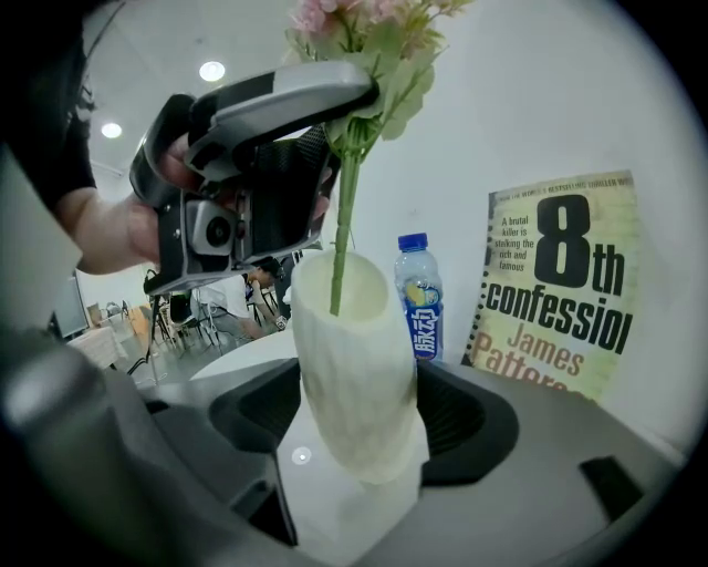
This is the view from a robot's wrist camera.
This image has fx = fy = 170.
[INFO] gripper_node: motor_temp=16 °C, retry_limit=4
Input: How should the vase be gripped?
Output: Hold it gently but firmly around its sides and keep it upright so it doesn't slip or tip.
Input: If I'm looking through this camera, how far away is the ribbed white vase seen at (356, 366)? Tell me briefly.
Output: The ribbed white vase seen at (356, 366) is at a depth of 8.1 centimeters.
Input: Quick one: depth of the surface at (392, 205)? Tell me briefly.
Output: The estimated depth of the surface at (392, 205) from the camera is 47.4 centimeters.
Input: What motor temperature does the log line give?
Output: 16 °C
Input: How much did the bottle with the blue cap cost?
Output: The photo can't show that.
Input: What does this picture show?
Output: A gripper holds a white vase while a person uses another gripper device to hold flowers over it, with a bottle and a James Patterson book cover in the background.
